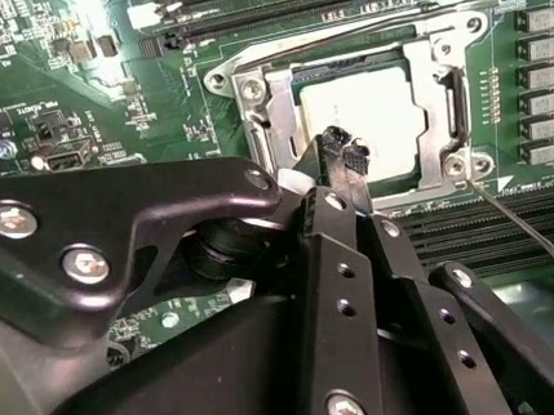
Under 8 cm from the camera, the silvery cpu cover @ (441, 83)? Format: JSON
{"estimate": false}
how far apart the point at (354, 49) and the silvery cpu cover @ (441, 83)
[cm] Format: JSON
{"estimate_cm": 3.5}
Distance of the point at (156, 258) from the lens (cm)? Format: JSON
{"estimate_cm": 9.6}
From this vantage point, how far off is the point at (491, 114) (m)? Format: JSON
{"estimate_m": 0.192}
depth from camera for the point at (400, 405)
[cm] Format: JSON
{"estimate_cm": 7.8}
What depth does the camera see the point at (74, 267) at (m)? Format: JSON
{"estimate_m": 0.070}
